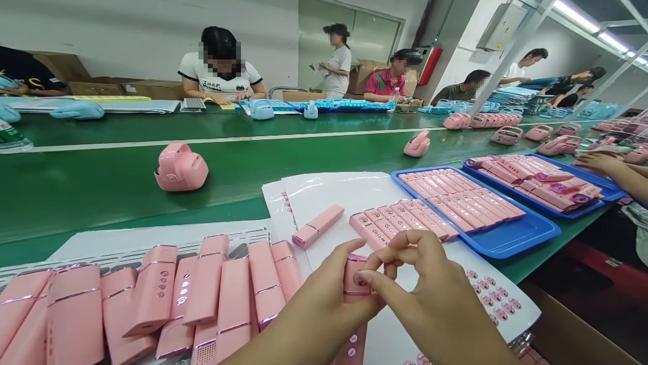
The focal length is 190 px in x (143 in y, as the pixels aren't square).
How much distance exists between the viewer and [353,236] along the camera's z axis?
1.209ft

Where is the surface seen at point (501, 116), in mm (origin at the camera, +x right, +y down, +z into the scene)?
(1340, -656, 1291)

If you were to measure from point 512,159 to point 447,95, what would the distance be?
2113 mm

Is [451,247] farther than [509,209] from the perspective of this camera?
No

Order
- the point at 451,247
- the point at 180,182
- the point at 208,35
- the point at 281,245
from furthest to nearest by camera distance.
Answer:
the point at 208,35
the point at 180,182
the point at 451,247
the point at 281,245

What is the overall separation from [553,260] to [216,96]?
2108 mm

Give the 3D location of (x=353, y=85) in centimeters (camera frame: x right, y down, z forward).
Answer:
(48.1, -209.4, 295.6)

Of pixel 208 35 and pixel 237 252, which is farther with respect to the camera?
pixel 208 35

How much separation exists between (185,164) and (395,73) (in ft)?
6.063

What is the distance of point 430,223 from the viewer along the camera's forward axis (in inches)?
14.86

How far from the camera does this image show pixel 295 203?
0.426m

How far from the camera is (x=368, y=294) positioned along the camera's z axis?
0.186 m

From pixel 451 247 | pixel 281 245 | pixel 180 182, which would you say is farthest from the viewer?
pixel 180 182

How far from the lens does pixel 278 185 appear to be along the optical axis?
48.3 centimetres

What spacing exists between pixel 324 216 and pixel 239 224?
159 millimetres

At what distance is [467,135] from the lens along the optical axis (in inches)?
47.75

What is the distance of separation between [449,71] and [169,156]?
4.024m

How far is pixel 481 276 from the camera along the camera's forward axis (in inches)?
12.47

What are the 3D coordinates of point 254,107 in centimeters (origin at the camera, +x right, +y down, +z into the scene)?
(-32.7, -47.2, 90.9)

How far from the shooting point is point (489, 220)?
1.357 ft

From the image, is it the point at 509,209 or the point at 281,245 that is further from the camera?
the point at 509,209

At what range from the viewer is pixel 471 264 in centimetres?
33.7

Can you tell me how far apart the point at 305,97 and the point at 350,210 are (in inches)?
79.63
